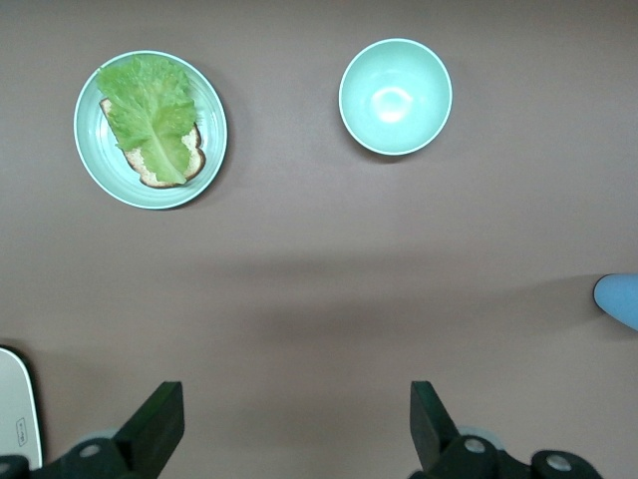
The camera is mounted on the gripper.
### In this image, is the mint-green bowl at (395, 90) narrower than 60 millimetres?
no

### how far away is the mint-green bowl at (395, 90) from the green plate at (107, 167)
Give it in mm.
399 millimetres

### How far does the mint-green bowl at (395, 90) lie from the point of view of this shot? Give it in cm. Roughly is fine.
50 centimetres

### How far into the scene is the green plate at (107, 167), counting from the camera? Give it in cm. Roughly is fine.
52 centimetres

